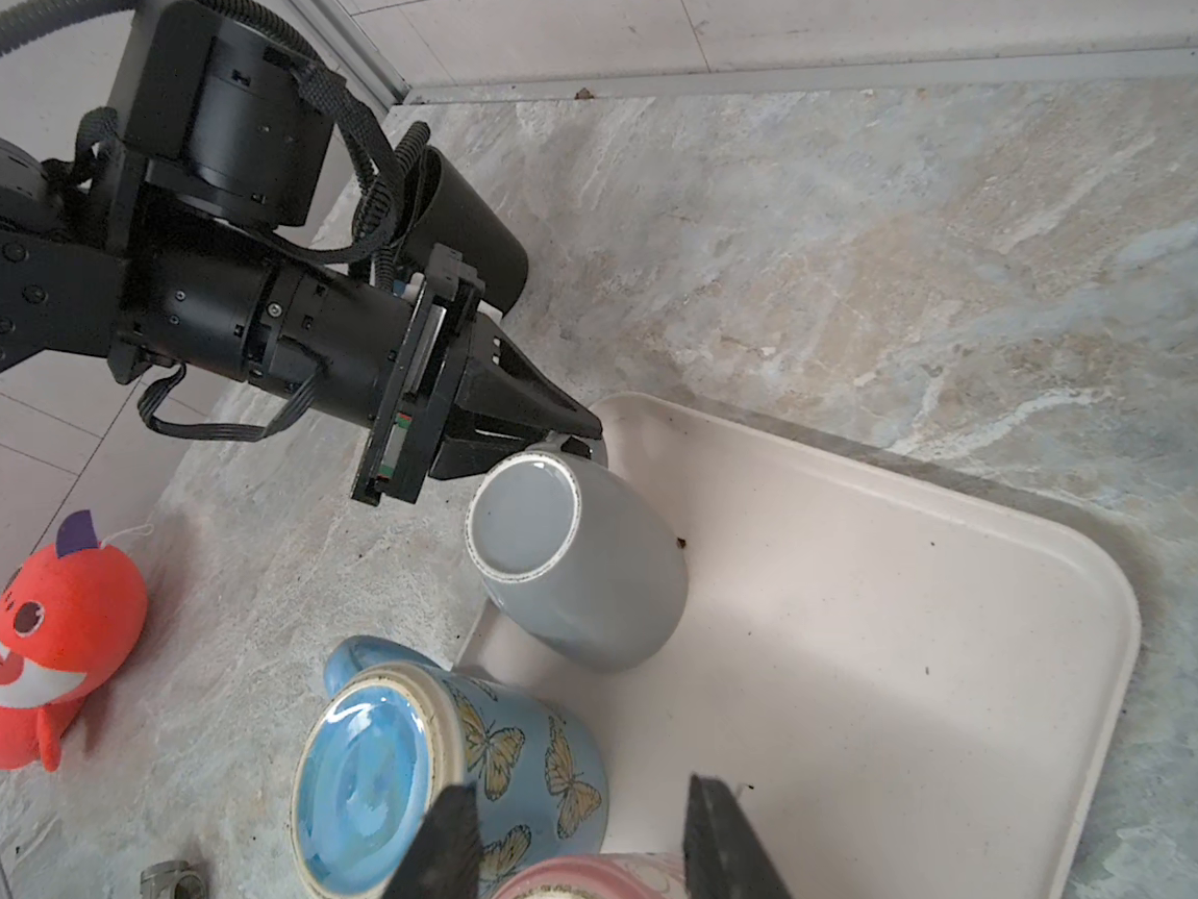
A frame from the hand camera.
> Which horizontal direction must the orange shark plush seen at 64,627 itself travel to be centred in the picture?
Right.
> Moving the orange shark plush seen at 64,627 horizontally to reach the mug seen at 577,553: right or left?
Right.
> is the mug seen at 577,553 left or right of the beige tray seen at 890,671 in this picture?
Left.
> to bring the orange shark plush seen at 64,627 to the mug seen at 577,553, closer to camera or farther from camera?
Closer.
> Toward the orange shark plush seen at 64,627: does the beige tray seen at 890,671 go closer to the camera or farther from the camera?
Farther.
